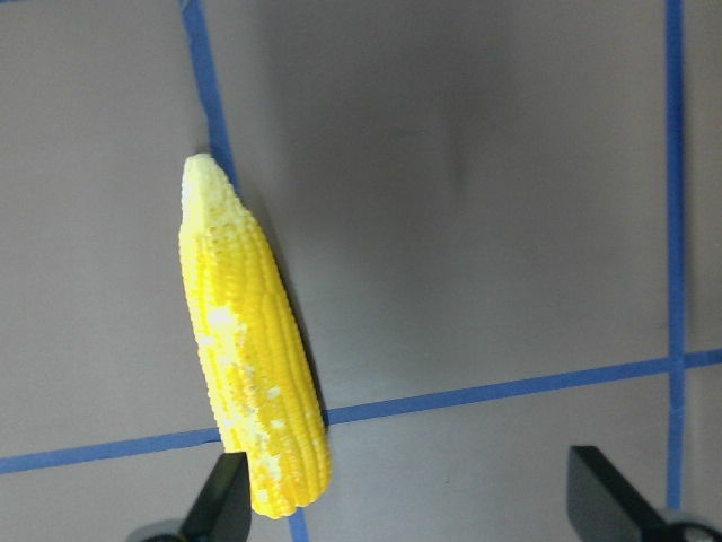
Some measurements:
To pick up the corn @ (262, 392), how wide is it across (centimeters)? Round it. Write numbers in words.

Five centimetres.

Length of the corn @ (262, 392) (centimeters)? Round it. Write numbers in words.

Eighteen centimetres.

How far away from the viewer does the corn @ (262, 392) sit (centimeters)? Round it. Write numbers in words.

Twenty-five centimetres.

